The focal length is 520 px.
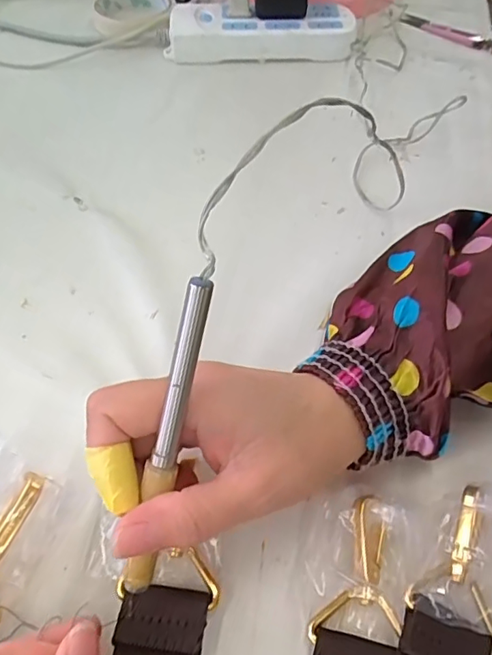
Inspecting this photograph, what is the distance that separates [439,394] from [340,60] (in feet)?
1.357

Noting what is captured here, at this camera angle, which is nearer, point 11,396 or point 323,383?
point 323,383

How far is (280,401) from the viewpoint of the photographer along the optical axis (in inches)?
8.29

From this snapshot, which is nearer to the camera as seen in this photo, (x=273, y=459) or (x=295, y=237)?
(x=273, y=459)

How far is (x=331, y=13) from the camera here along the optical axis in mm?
506

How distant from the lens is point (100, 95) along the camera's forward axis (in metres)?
0.466

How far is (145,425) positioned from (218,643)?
0.329 feet

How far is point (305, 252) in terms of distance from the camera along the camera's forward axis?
1.165 feet

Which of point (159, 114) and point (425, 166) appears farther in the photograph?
point (159, 114)

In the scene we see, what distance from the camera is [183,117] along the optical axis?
1.513 ft

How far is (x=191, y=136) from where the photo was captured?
44.2cm

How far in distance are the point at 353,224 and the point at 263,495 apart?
0.749ft

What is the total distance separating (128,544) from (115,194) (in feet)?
0.897

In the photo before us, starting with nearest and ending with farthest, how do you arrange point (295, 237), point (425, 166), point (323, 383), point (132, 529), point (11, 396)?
point (132, 529), point (323, 383), point (11, 396), point (295, 237), point (425, 166)

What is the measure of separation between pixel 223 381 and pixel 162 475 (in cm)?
4.1

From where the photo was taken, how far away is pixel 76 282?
1.119 ft

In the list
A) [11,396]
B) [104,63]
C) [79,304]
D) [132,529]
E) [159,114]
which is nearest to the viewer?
[132,529]

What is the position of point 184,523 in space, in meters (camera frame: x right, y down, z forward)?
(-0.021, 0.069, 0.188)

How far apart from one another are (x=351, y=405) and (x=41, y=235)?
24.8cm

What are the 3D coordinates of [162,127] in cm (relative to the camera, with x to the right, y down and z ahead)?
(-7.2, -17.2, 44.5)

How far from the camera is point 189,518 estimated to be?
0.618 ft

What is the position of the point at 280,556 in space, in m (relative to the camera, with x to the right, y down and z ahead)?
(0.016, 0.104, 0.241)

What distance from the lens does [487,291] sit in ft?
0.840
